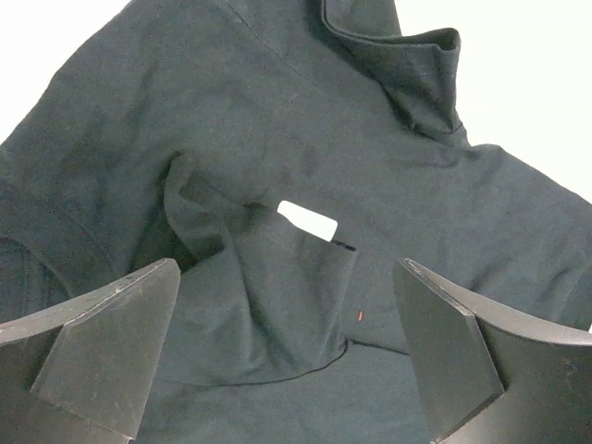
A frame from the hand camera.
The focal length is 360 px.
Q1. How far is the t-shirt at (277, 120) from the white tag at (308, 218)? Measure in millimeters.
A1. 69

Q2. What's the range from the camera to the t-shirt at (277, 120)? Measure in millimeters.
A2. 227

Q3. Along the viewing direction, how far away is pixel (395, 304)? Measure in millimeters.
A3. 304

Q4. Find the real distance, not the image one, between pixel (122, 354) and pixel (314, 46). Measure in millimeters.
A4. 206

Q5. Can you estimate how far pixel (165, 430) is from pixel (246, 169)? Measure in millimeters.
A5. 181

